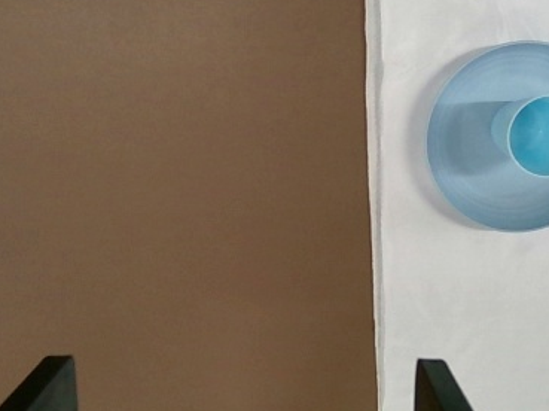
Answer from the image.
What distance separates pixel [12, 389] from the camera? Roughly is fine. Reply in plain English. In camera coordinates, pixel [12, 389] has a depth of 71 cm.
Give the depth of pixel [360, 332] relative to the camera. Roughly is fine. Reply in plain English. By my estimate, pixel [360, 332] is 67 cm from the camera.
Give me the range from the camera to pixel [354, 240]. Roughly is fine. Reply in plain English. Seen from the camera, pixel [354, 240] lies at a depth of 64 cm.
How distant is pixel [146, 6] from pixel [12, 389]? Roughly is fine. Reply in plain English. In the real scene, pixel [12, 389] and pixel [146, 6] are separated by 48 cm, point to point.
